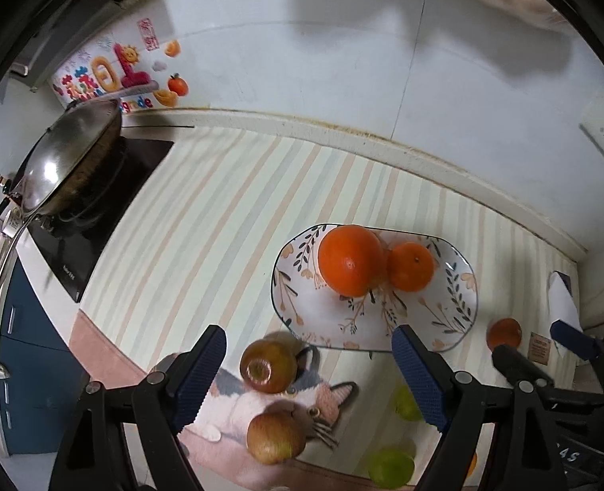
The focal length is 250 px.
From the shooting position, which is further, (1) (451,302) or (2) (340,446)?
(1) (451,302)

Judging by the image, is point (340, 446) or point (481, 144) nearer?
point (340, 446)

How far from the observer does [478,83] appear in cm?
20.0

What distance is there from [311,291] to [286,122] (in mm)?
301

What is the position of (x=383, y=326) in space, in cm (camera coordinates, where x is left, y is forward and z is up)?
(-10.0, 27.7, -9.9)

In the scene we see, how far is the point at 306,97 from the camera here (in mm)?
351

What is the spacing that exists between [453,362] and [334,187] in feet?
1.036

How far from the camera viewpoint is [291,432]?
19.7 cm

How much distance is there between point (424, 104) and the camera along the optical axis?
0.275 meters

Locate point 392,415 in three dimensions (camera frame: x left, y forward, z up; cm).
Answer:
(-11.2, 23.3, -20.9)

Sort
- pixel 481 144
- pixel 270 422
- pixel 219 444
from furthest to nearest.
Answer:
pixel 481 144, pixel 219 444, pixel 270 422

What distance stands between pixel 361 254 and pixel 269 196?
0.193m

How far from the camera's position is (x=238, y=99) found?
1.303ft

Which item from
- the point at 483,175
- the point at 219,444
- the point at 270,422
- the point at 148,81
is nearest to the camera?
the point at 270,422

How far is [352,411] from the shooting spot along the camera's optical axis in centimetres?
24.1

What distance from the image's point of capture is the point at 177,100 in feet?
1.413

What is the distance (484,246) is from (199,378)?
423 mm

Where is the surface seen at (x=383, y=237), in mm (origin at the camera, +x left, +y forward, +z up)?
(-108, 311, 12)

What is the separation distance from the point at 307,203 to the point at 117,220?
1.220 feet

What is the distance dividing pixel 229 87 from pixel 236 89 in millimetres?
17

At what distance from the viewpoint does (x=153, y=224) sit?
37.0 cm

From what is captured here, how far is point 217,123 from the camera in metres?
0.456

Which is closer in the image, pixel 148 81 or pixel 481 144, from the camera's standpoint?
pixel 481 144
